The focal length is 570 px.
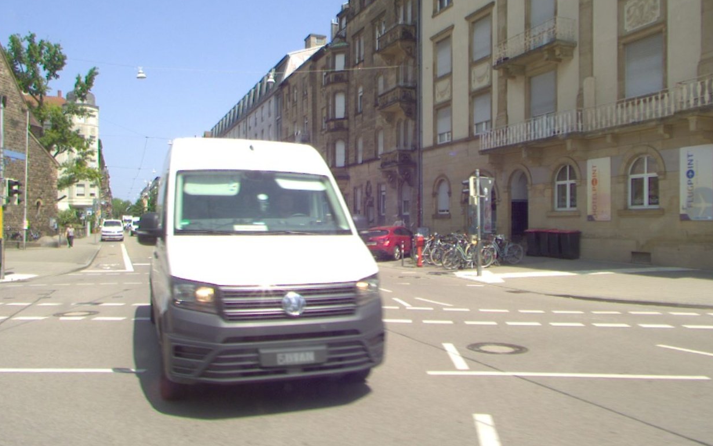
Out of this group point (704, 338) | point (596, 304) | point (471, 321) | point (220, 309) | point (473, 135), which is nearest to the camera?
point (220, 309)

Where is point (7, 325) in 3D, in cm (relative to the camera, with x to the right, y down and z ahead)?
(-559, 157, 904)

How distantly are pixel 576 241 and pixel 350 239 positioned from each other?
1809 cm

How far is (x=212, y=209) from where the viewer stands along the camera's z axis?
6708 millimetres

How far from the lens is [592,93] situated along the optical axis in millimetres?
21238

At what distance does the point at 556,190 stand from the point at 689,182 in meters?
6.06

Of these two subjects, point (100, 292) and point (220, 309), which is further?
point (100, 292)

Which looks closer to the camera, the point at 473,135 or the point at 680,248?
the point at 680,248

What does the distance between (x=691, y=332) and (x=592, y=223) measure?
13190 millimetres

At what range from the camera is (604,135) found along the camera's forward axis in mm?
20260

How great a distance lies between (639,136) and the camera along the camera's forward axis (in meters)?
19.6

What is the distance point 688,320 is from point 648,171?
424 inches

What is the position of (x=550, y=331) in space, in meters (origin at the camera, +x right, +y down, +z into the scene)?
(3.00, 1.61, 8.83)

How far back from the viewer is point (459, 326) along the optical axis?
908 cm

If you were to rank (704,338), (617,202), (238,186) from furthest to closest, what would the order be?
1. (617,202)
2. (704,338)
3. (238,186)

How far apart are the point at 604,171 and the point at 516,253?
4.24m

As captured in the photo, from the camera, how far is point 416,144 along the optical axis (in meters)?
33.9

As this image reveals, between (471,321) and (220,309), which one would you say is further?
(471,321)

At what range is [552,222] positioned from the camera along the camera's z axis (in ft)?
76.7

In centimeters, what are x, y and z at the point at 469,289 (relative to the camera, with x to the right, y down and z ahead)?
(307, 173, 1554)

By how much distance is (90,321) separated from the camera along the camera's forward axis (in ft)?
31.0

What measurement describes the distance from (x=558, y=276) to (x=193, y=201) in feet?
45.3

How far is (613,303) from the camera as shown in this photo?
12836 millimetres
